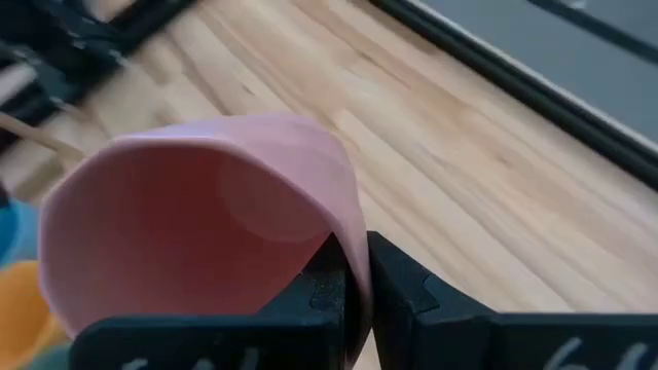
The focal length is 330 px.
**Question:** Estimate depth: the pink mug at pixel (196, 226). Round it. Reply in plain English.
**Answer:** The image puts the pink mug at pixel (196, 226) at a depth of 15 centimeters.

**Question:** If you stretched a string from point (346, 278) straight to the pink mug at pixel (196, 226), how long would it be? Round it. Reply in plain English.
**Answer:** Between point (346, 278) and the pink mug at pixel (196, 226), the distance is 9 centimeters.

**Question:** Work out how far point (609, 207) is from the camera's viewpoint. Round it. Reply in plain English.
**Answer:** Point (609, 207) has a depth from the camera of 31 centimeters.

**Question:** Could you check if point (33, 236) is closer to the camera than 60 centimeters? (yes/no)
**Answer:** Yes.

**Question:** Depth check: which is nearer the camera, point (346, 278) or point (148, 36)? Reply in plain English.
**Answer:** Out of point (346, 278) and point (148, 36), closest to the camera is point (346, 278).

